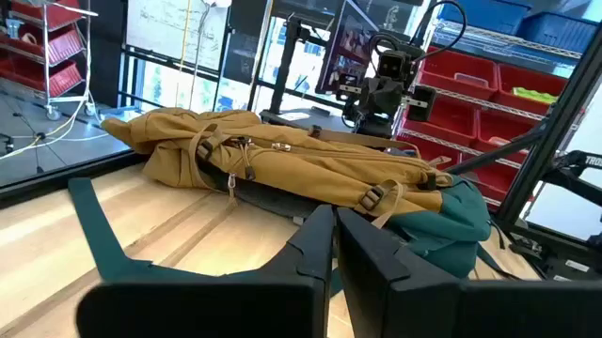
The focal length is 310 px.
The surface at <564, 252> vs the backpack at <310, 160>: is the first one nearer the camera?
nope
